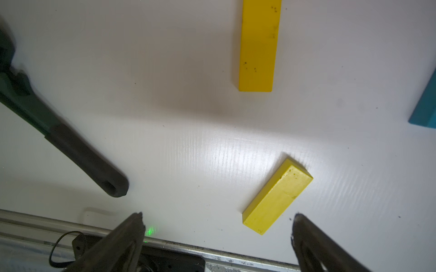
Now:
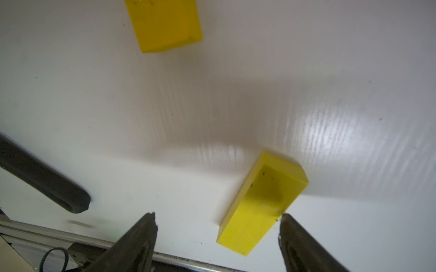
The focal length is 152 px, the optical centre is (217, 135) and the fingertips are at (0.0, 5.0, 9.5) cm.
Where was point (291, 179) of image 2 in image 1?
[304, 175]
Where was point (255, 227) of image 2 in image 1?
[275, 209]
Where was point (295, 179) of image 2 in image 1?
[306, 175]
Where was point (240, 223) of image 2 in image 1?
[265, 206]
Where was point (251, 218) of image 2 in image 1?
[274, 202]
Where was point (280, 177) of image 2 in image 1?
[298, 173]
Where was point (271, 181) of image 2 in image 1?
[292, 175]
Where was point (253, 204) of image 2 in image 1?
[278, 191]
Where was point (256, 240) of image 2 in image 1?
[273, 219]
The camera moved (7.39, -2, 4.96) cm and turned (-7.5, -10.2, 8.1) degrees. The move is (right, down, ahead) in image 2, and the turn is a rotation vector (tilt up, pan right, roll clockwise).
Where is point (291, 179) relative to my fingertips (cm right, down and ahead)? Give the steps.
Same point in image 1: (304, 175)
Lens distortion: small
With the camera's turn undone = (304, 175) rotated by (7.5, 10.2, -8.1) degrees = (346, 142)
Parallax in x = 346 − 291 = 55 px
Pixels from centre = 346 − 217 = 129 px
Depth = (focal length × move right − pixels from centre × move ahead) / parallax = (152 × 7.39 − 129 × 4.96) / 55 = (1123.28 − 639.84) / 55 = 483.44 / 55 = 8.8 cm
Right of the camera ≈ 4.2 cm
Down from the camera ≈ 2.3 cm
Offset = (right, down, depth) − fingertips = (4.2, 2.3, 8.8) − (0.0, 5.0, 9.5) = (4.2, -2.7, -0.7) cm
If I closed now, would that point be between the fingertips? no
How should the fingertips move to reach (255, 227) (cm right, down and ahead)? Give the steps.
Same point in image 1: (275, 209)
Lens distortion: small
With the camera's turn undone = (275, 209) rotated by (7.5, 10.2, -8.1) degrees = (314, 180)
Parallax in x = 314 − 255 = 59 px
Pixels from centre = 314 − 217 = 97 px
Depth = (focal length × move right − pixels from centre × move ahead) / parallax = (152 × 7.39 − 97 × 4.96) / 59 = (1123.28 − 481.12) / 59 = 642.16 / 59 = 10.9 cm
Right of the camera ≈ 2.7 cm
Down from the camera ≈ 6.2 cm
Offset = (right, down, depth) − fingertips = (2.7, 6.2, 10.9) − (0.0, 5.0, 9.5) = (2.7, 1.2, 1.4) cm
If I closed now, would that point be between the fingertips? maybe
